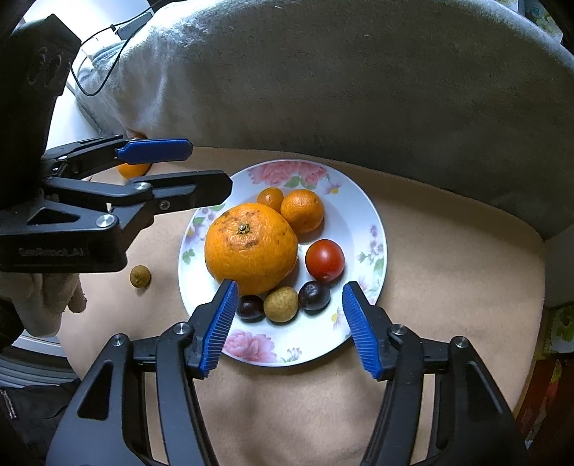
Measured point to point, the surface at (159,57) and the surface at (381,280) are 27 centimetres apart.
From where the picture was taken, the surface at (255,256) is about 15 centimetres away.
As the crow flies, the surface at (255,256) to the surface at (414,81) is 16 centimetres.
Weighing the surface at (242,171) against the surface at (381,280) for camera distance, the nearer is the surface at (381,280).
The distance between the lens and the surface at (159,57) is 14 centimetres.
